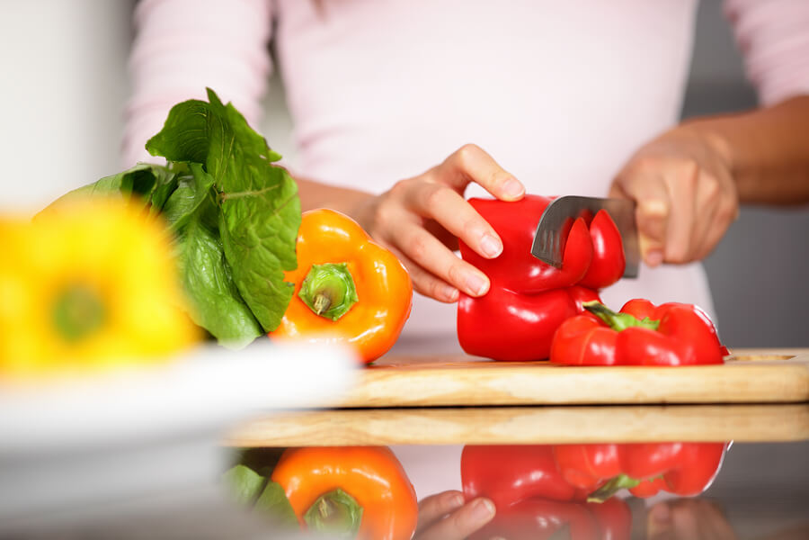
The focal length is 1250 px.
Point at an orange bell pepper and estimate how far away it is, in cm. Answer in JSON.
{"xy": [344, 288], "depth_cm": 65.0}
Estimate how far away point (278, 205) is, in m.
0.55
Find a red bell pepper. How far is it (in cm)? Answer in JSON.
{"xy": [638, 337], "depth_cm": 60.1}
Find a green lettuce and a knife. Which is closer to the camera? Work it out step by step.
Green lettuce: pixel (219, 217), depth ≈ 58.6 cm
Knife: pixel (584, 208), depth ≈ 68.7 cm
Compare the depths: 58.6 < 68.7
Answer: green lettuce
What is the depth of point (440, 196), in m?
0.68
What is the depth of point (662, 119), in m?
0.97
